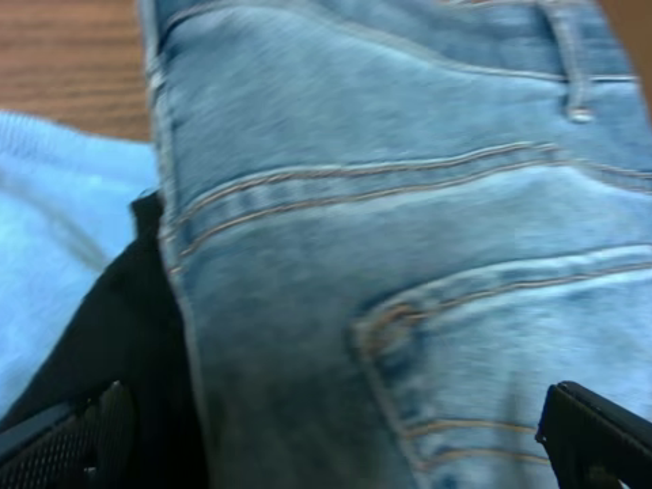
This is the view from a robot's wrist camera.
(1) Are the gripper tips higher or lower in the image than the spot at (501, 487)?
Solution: In the image, the gripper tips appear higher than the spot at (501, 487).
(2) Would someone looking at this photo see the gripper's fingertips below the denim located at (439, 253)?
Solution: Yes.
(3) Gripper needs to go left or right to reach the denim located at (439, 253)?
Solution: Right, judging by the image.
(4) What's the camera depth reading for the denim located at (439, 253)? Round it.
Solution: I'd estimate 11 cm.
